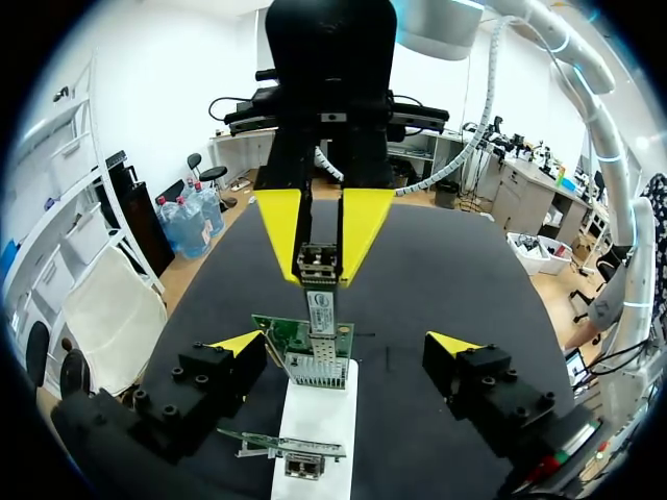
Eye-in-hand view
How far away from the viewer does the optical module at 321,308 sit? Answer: 112 mm
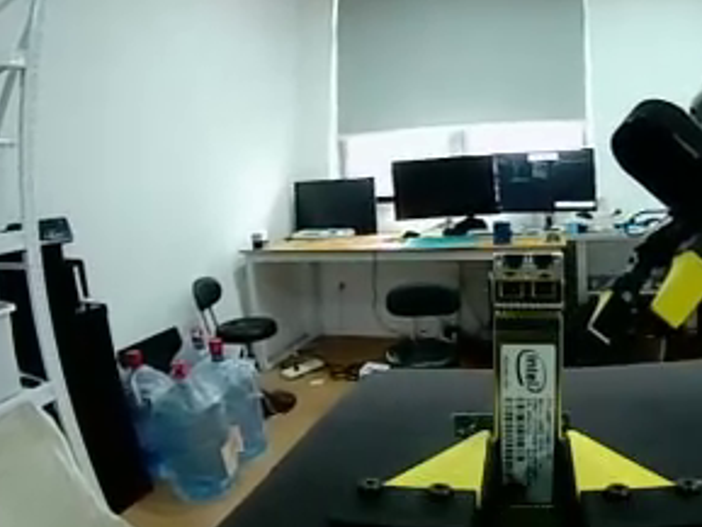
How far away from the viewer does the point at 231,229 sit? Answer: 2914 mm
